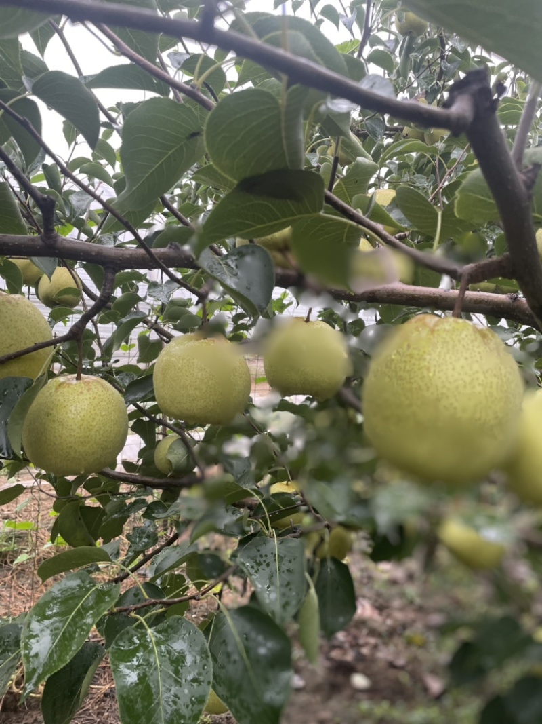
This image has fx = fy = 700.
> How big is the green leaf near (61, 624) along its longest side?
11.1 cm
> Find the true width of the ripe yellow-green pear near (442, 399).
8.3 cm
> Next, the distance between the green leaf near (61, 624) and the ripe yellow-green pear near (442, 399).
40.6 cm
